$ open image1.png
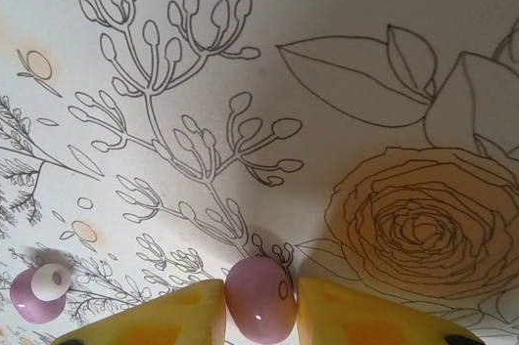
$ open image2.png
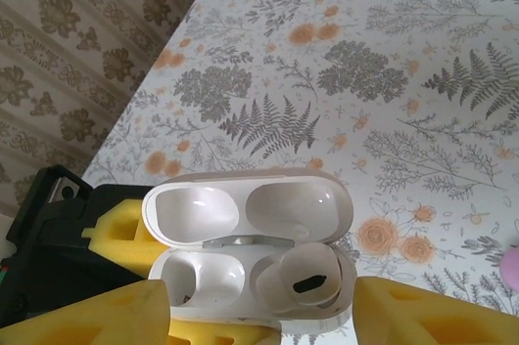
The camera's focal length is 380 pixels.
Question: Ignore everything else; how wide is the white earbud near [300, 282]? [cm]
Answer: 1.5

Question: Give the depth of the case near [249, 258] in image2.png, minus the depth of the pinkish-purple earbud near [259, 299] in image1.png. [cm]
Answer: 2.2

